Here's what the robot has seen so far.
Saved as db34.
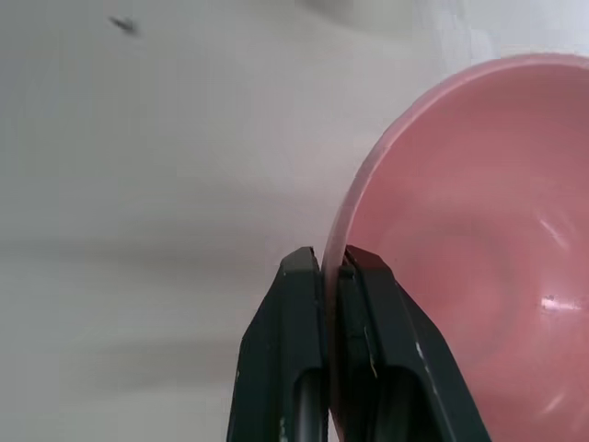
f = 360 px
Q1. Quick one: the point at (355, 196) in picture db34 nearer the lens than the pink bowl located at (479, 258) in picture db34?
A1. yes

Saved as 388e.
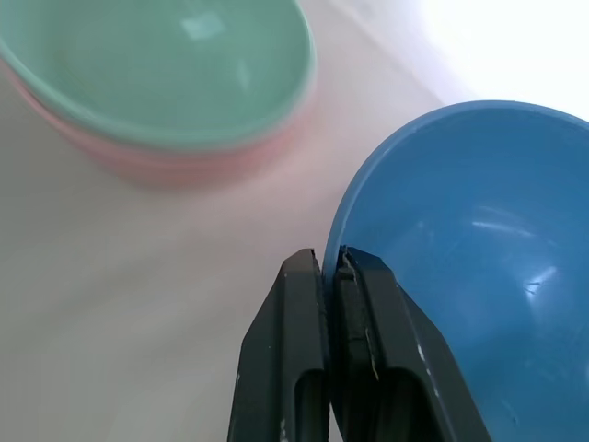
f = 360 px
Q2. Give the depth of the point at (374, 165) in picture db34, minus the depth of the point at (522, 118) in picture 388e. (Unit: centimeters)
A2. -3.1

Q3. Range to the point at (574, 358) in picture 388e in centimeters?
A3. 14.1

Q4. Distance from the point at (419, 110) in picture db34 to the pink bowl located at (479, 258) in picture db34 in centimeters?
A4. 7.7

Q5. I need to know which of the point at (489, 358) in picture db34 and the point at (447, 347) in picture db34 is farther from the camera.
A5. point at (489, 358) in picture db34

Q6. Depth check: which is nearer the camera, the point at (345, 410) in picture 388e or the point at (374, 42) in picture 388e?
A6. point at (345, 410) in picture 388e

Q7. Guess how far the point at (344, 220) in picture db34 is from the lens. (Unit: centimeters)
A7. 8.1

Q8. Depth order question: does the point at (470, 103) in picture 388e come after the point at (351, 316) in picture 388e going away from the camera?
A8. yes

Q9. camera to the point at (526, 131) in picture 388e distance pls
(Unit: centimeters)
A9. 11.6

